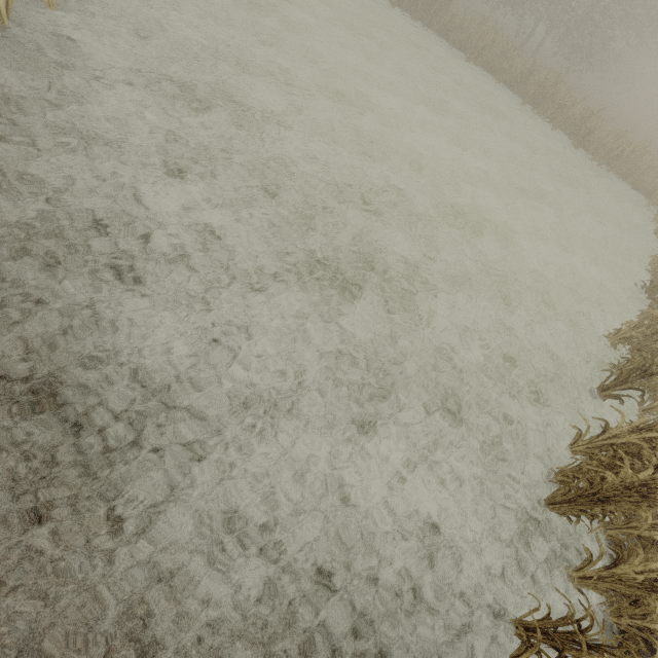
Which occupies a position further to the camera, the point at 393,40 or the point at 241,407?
the point at 393,40

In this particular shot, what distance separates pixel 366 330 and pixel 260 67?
8.50 metres

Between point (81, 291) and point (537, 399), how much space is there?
7.69 m

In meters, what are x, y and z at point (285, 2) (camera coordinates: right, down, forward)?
(-1.72, -12.88, 12.98)

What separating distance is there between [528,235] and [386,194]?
5.68 meters

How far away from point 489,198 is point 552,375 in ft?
22.2

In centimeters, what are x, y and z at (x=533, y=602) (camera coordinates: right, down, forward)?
(261, 350, 420)

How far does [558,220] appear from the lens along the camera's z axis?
12773mm

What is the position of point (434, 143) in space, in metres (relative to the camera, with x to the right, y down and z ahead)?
(3.78, -6.65, 11.79)

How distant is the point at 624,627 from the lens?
4.20 metres

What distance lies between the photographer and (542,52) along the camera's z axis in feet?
114

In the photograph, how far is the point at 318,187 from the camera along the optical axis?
23.7 feet

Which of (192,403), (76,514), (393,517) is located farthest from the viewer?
(393,517)

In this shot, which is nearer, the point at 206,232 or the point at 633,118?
the point at 206,232

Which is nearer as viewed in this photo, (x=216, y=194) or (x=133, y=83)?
(x=216, y=194)

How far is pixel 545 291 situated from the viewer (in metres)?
9.09

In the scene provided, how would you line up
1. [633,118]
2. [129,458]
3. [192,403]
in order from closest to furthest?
[129,458] < [192,403] < [633,118]

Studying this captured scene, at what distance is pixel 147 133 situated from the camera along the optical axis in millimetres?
5863

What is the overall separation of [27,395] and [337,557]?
141 inches

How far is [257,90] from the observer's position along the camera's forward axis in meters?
8.36

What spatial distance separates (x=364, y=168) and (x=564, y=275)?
279 inches

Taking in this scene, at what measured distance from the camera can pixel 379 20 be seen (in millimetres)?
17891

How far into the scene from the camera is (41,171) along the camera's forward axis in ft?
15.0
